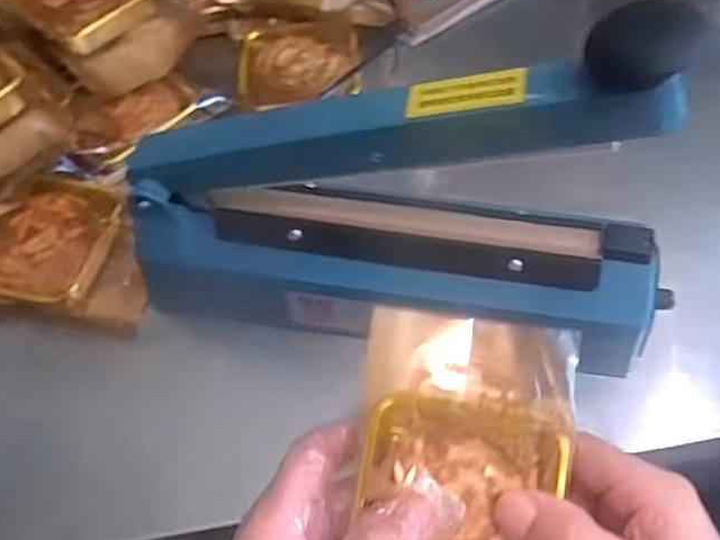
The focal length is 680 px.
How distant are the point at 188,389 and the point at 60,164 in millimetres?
175

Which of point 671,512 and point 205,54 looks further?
point 205,54

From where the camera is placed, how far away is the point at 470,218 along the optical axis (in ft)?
1.252

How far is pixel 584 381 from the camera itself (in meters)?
1.171

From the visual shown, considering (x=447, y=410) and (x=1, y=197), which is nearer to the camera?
(x=447, y=410)

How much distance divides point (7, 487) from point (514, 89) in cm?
35.2

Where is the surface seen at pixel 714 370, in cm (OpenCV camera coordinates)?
(61.7, 17.6, 113.1)

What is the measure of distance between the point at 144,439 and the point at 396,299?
167 millimetres

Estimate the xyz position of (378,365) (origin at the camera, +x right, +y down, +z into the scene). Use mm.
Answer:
(9, 44, 315)

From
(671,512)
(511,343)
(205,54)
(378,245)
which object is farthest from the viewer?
(205,54)

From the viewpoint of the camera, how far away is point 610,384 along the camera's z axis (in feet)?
3.785

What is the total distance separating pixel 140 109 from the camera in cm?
51.0

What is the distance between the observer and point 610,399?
1165mm

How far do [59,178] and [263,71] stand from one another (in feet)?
0.528

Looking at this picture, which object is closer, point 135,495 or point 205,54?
point 135,495

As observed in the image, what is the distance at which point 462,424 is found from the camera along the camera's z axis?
0.960ft

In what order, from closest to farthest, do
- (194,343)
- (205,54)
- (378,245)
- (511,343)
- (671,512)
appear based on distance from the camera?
(671,512) < (511,343) < (378,245) < (194,343) < (205,54)

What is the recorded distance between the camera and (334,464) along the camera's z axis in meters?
0.320

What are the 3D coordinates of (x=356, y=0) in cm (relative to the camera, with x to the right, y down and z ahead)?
(-0.2, -21.7, 54.4)

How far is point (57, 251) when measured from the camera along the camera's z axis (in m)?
0.449

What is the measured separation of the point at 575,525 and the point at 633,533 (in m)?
0.029

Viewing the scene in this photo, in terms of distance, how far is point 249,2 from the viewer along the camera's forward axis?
55.7cm

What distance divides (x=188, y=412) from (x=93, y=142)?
0.689 feet
